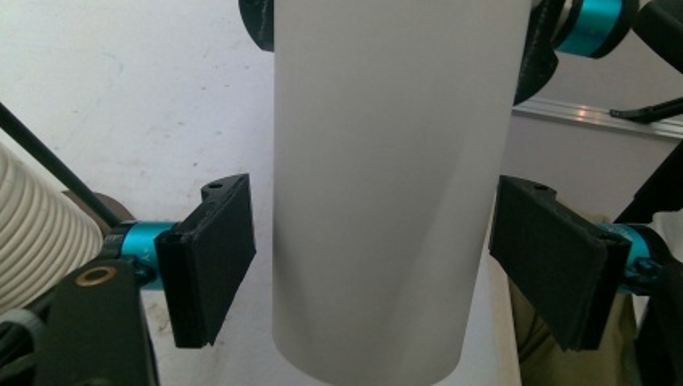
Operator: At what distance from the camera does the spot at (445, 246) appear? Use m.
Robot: 0.074m.
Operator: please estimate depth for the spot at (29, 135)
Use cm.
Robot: 14.3cm.
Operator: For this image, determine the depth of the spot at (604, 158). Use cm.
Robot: 98.0cm.
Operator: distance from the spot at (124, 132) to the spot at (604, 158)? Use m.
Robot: 1.158m.
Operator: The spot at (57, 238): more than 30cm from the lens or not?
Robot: No.
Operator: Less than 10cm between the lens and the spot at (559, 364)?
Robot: No.
